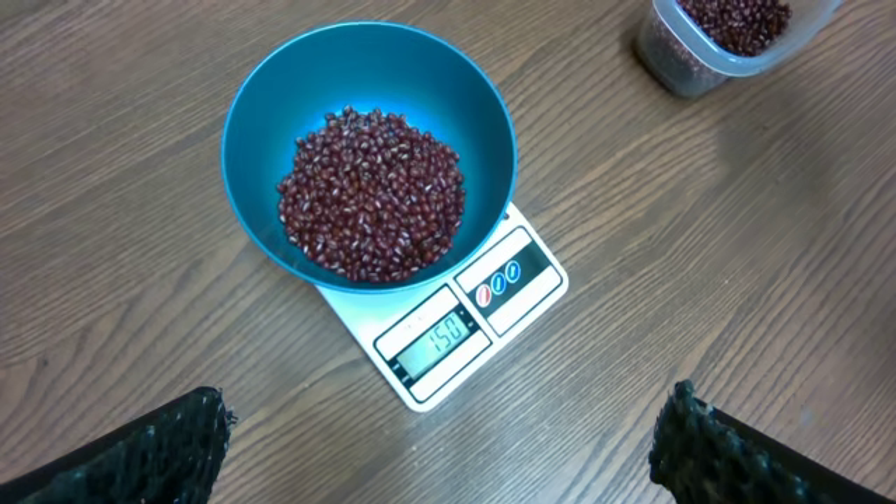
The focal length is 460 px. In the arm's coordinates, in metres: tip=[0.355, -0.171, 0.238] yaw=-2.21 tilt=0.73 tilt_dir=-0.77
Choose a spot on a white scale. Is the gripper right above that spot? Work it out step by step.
White scale: at (430, 331)
Spot straight below the gripper: (410, 387)
Offset right in the image ≈ 0.013 m
Offset up in the image ≈ 0.038 m
Image right, in the arm's axes = (cos(yaw), sin(yaw)) = (cos(-2.21), sin(-2.21)) = (-0.597, -0.803)
Image up, in the arm's axes = (-sin(yaw), cos(yaw)) = (0.803, -0.597)
Move = offset right * image right + offset up * image up = 0.013 * (-0.597, -0.803) + 0.038 * (0.803, -0.597) = (0.023, -0.033) m
New position = tip + move = (0.355, -0.171) + (0.023, -0.033) = (0.378, -0.204) m
Length of the move = sqrt(0.023^2 + (-0.033)^2) = 0.040 m
Lined up (within 0.02 m)? 0.040 >= 0.02, so no
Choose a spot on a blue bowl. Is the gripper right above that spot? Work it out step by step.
Blue bowl: at (366, 65)
Spot straight below the gripper: (410, 387)
Offset right in the image ≈ -0.038 m
Offset up in the image ≈ 0.207 m
Image right, in the arm's axes = (cos(yaw), sin(yaw)) = (cos(-2.21), sin(-2.21)) = (-0.597, -0.803)
Image up, in the arm's axes = (-sin(yaw), cos(yaw)) = (0.803, -0.597)
Move = offset right * image right + offset up * image up = -0.038 * (-0.597, -0.803) + 0.207 * (0.803, -0.597) = (0.189, -0.093) m
New position = tip + move = (0.355, -0.171) + (0.189, -0.093) = (0.544, -0.264) m
Length of the move = sqrt(0.189^2 + (-0.093)^2) = 0.211 m
Lined up (within 0.02 m)? 0.211 >= 0.02, so no
